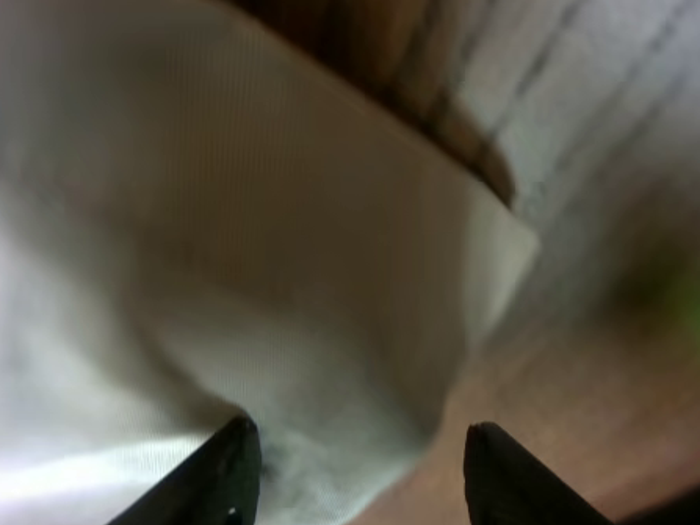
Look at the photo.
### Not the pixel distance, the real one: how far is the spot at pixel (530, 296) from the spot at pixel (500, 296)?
0.6 cm

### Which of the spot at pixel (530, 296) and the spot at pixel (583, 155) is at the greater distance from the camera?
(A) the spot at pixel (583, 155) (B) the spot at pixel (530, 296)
B

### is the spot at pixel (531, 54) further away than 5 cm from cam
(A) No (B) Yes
B

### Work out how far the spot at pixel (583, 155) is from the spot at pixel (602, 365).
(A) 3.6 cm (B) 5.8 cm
B

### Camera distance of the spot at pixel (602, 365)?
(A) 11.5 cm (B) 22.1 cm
A

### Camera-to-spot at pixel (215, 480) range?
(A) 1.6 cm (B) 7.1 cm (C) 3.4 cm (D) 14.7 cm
B

